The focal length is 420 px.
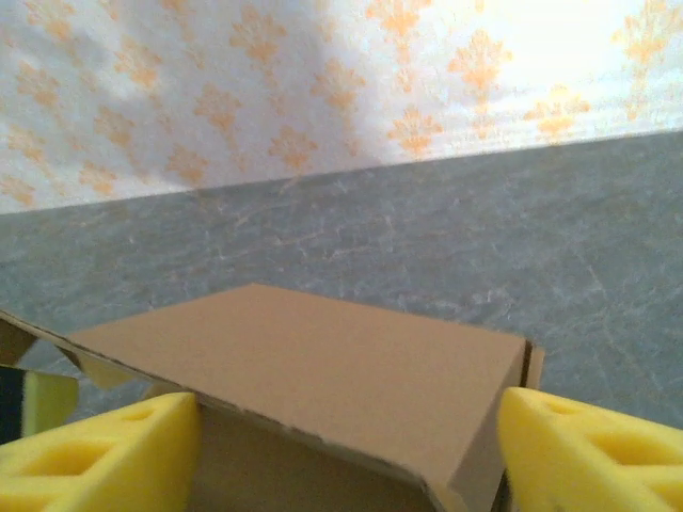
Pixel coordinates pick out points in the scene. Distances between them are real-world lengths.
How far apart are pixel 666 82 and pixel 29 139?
2.396 ft

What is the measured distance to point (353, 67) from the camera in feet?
1.381

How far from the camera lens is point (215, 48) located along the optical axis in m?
0.429

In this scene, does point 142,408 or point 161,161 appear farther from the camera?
point 161,161

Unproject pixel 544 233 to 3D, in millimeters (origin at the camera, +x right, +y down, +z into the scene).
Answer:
(163, -16, 340)

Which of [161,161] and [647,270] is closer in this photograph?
[647,270]

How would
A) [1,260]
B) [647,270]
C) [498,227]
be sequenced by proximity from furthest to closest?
[1,260] → [498,227] → [647,270]

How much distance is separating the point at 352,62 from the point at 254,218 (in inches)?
7.55

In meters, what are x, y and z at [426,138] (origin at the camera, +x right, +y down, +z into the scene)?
(0.088, -0.126, 0.457)

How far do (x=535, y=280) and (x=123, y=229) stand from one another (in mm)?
462

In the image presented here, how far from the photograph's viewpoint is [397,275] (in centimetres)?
34.0

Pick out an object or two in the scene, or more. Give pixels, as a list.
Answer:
- box (310, 362)

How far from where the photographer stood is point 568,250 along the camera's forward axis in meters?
0.319

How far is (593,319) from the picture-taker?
0.268 metres

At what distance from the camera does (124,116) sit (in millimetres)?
497

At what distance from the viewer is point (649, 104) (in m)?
0.401

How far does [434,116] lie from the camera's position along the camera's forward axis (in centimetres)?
44.1

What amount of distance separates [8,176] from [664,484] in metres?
0.758
